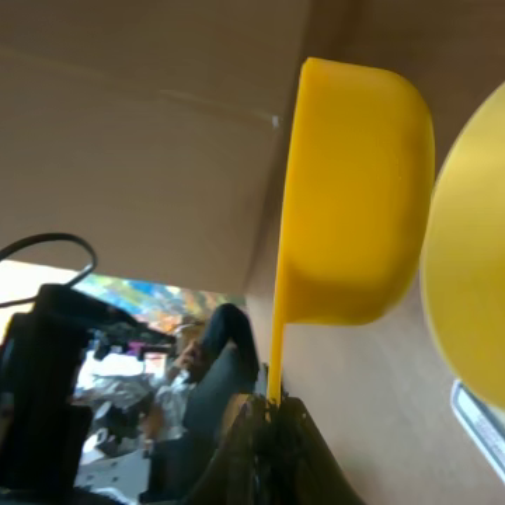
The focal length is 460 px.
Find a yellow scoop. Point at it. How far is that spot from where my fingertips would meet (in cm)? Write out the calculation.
Where the fingertips would meet: pixel (278, 419), depth ≈ 9.5 cm
Yellow scoop: pixel (359, 169), depth ≈ 9.8 cm
Forward = object depth − fingertip depth = 9.8 − 9.5 = 0.3 cm
Right of the fingertips ≈ 1.8 cm
Down from the fingertips ≈ -5.3 cm
Straight-line distance = √(forward² + right² + down²) = √(0.3² + 1.8² + (-5.3)²) = 5.6 cm
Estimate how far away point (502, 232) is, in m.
0.204
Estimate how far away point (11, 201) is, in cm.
88.0
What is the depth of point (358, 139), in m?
0.099
